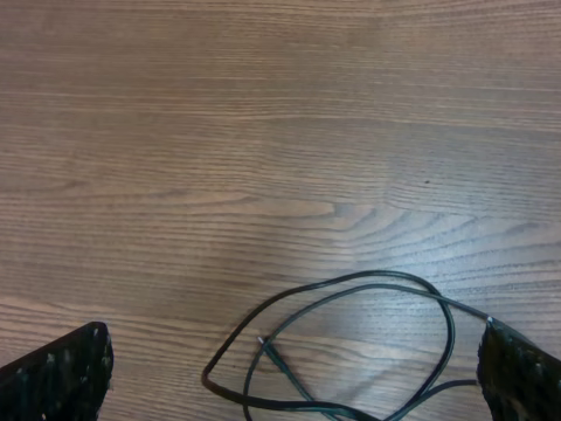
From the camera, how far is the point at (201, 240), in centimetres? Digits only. 36.9
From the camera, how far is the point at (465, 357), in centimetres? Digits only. 31.7
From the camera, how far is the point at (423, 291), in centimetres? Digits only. 33.1
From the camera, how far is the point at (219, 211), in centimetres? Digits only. 37.3
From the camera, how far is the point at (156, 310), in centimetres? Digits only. 35.9
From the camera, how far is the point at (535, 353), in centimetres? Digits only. 7.4
